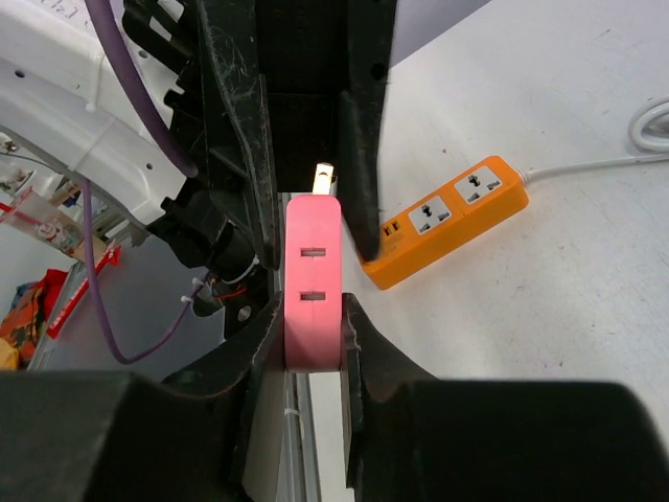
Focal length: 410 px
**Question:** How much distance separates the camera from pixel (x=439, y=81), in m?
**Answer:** 0.545 m

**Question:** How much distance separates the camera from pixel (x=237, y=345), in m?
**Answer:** 0.094 m

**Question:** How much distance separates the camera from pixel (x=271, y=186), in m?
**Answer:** 0.149 m

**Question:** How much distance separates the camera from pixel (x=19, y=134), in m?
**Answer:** 0.349 m

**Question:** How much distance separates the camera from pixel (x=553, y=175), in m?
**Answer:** 0.363 m

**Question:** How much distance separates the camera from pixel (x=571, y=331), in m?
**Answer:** 0.283 m

